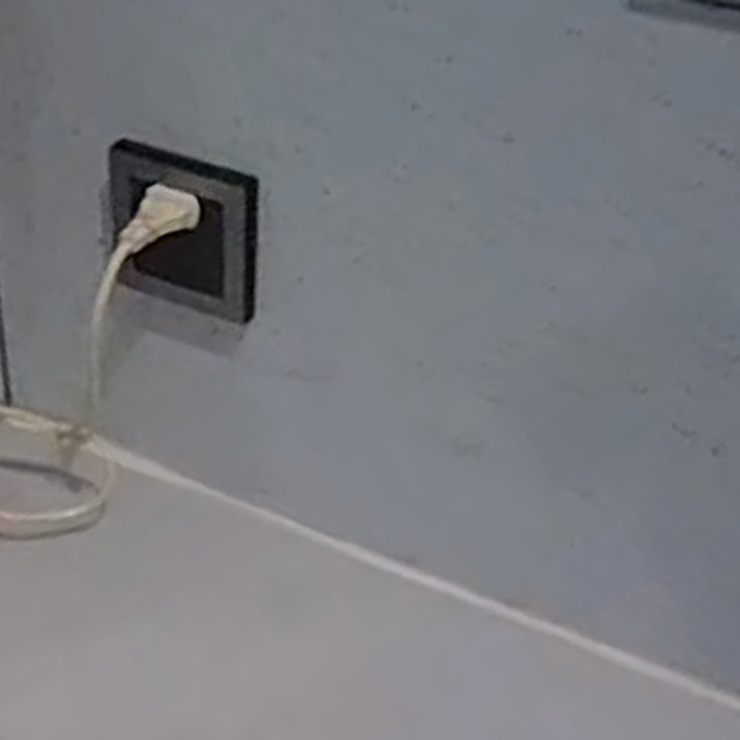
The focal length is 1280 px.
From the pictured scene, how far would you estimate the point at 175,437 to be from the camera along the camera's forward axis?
2.655ft

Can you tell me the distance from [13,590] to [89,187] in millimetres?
246

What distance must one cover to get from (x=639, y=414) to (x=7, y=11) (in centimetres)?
40.2

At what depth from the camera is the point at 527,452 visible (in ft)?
2.282

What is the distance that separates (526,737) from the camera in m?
0.684

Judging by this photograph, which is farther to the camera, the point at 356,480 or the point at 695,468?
the point at 356,480

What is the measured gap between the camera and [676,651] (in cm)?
71.7

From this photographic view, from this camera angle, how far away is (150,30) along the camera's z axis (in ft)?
2.184

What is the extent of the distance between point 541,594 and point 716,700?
0.108 meters

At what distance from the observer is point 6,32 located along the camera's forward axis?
708 mm

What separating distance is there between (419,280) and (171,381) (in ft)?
0.654

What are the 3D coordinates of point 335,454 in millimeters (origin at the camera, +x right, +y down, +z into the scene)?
(-21, 50, 753)

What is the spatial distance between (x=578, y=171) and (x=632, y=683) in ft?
0.942

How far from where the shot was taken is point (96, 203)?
2.462ft

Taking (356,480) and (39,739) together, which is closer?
(39,739)

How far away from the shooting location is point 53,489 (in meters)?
0.828

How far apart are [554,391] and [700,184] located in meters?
0.138

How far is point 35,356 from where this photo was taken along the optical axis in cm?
84.6

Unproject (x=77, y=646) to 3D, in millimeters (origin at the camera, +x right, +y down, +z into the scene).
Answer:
(-171, 162, 729)

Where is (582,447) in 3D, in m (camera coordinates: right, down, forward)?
(0.110, 0.041, 0.679)
